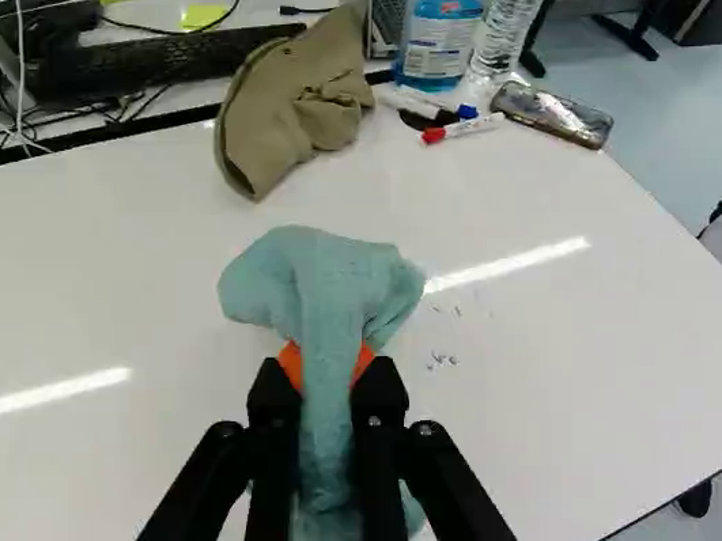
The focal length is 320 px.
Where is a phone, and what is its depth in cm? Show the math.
Location: (581, 124)
Edges: (496, 93), (608, 134)
Size in the image = √((608 - 496)² + (134 - 93)²) = 119 px
Physical size ≈ 16.4 cm
Distance = focal length × physical size / size in the image = 320 × 16.4 / 119 = 44.1 cm
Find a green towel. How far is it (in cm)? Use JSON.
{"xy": [333, 292], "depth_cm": 13.7}
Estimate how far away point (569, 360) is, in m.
0.30
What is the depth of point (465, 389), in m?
0.29
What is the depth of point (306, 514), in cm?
11.2
